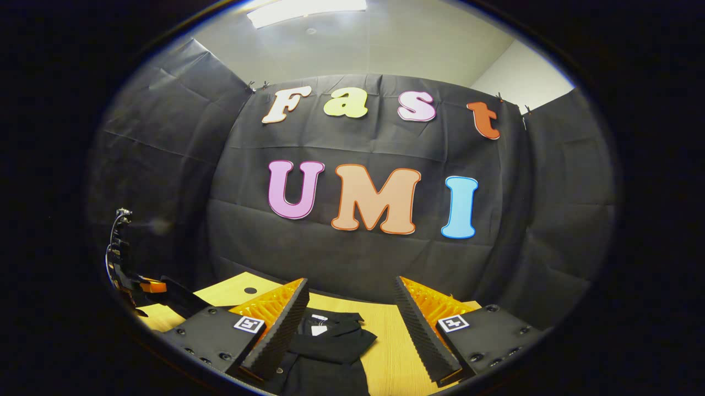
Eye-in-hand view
What's the camera depth reading for the garment at (330,344) in mm? Leave out the unit.
369
What's the camera depth reading for the point at (211,265) in mm? Leave out the unit.
867
What's the camera depth reading for the point at (503,192) in mm? Leave out the unit.
624
What's the camera depth reading for the point at (373,175) in mm? Leave out the unit.
731
What's the camera depth reading for the point at (274,186) in mm? Leave out the unit.
789
What's the camera depth reading for the point at (390,160) in mm? Leave out the unit.
722
